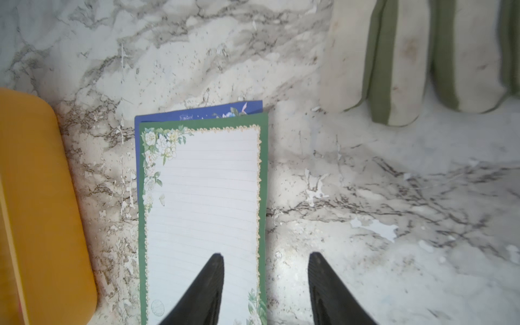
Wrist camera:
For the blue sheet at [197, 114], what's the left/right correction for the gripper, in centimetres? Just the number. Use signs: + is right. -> -7.2
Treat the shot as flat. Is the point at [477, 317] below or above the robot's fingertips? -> below
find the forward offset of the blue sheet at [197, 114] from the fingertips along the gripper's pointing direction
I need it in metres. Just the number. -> 0.137
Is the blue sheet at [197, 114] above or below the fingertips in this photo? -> above
